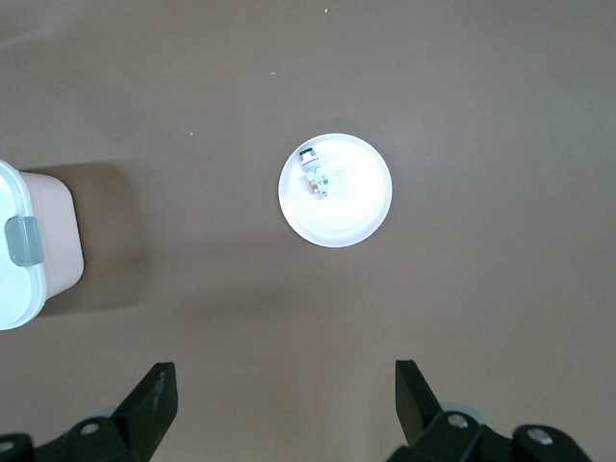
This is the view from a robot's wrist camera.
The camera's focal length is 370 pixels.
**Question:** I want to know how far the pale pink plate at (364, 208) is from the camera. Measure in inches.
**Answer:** 24.5 inches.

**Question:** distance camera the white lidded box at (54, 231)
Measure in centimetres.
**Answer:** 55.5 centimetres.

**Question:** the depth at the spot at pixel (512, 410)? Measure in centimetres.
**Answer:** 66.1 centimetres.

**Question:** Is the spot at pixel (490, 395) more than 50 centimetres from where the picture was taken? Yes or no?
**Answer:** Yes.

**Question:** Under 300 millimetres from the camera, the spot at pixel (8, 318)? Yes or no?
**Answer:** No.

